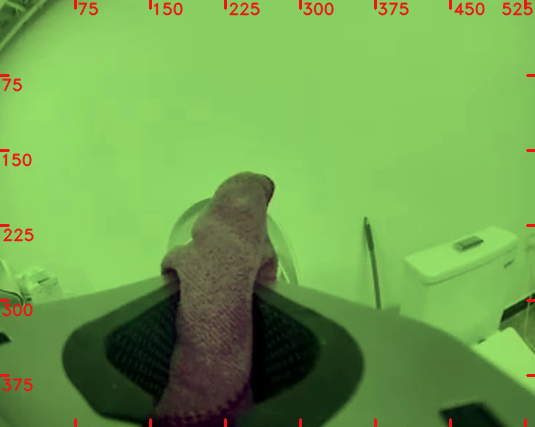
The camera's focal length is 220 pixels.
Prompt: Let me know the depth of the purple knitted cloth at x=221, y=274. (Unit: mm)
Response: 93 millimeters.

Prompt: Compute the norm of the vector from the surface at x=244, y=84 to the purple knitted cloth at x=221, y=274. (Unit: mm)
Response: 880 millimeters.

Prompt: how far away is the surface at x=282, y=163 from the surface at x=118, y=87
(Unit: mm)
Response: 897 millimeters.

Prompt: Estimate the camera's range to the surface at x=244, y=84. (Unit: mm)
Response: 784 millimeters.

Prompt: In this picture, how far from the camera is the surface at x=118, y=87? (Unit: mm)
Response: 805 millimeters.

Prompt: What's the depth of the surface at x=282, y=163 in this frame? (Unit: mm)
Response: 853 millimeters.

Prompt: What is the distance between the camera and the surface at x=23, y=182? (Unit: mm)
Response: 1001 millimeters.

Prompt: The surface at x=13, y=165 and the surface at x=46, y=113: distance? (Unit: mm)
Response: 640 millimeters.

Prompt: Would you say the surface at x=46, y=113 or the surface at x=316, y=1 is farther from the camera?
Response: The surface at x=46, y=113.

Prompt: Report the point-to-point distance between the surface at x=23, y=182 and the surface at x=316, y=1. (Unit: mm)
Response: 2181 millimeters.

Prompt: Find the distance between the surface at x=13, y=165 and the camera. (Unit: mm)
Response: 978 millimeters.

